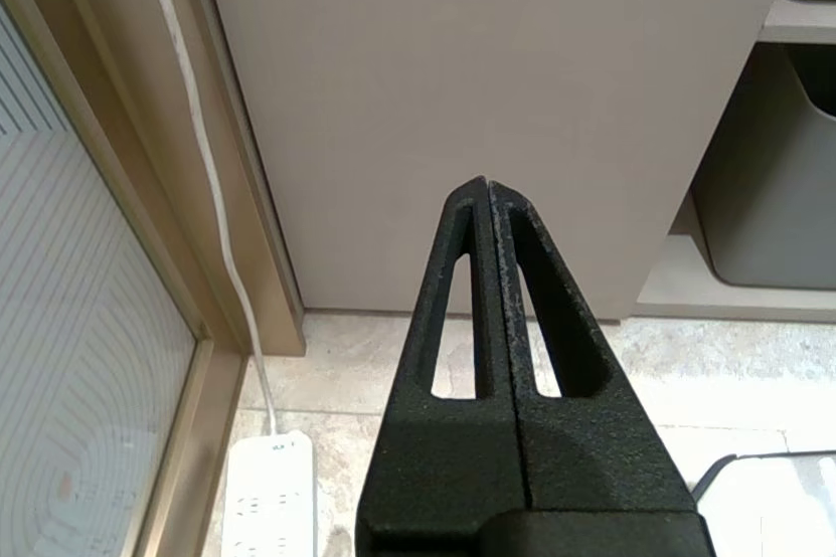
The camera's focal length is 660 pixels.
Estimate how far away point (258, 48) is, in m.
0.54
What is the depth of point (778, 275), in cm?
81.5
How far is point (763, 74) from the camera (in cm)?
70.1
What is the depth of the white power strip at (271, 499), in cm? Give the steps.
True size: about 9.6 cm
Opposite edges: (225, 499), (315, 499)
Size in pixels = 315 - 225 = 90 px
Depth = focal length * true size / size in pixels = 660 * 9.6 / 90 = 70.4 cm
